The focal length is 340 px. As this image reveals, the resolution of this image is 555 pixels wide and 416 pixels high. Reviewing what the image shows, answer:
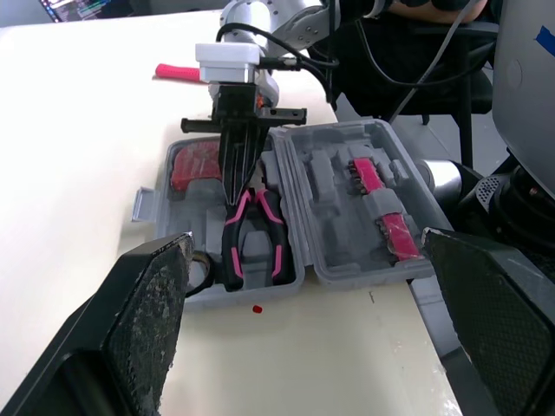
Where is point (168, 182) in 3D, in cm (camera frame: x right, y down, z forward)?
(-10.8, -2.3, 32.6)

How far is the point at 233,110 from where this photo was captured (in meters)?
0.272

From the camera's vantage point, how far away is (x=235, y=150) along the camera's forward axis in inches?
11.54

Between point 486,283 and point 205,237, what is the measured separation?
0.238 meters

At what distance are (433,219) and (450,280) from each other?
223mm

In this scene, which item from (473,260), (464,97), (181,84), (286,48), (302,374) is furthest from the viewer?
(464,97)

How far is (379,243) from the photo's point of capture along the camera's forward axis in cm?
28.3

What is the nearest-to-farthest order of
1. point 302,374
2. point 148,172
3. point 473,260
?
point 473,260 → point 302,374 → point 148,172

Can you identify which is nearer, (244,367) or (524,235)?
(244,367)

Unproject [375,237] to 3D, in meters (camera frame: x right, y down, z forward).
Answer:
(0.079, 0.026, 0.287)

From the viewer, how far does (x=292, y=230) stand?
27.8cm

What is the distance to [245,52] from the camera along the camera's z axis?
8.83 inches

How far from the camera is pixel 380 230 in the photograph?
29.2 centimetres

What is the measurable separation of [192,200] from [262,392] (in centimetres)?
17.5

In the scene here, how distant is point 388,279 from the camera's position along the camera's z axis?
0.246 meters

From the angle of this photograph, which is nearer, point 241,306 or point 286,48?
point 241,306

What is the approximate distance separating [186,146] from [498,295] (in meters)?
0.342

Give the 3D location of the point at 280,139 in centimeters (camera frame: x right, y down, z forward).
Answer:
(-0.1, -7.2, 36.3)

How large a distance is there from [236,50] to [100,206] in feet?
0.657

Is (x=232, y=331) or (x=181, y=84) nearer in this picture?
(x=232, y=331)

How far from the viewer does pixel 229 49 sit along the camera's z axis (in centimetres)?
22.3

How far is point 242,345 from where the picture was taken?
22.9 cm

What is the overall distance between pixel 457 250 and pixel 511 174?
11.11 inches
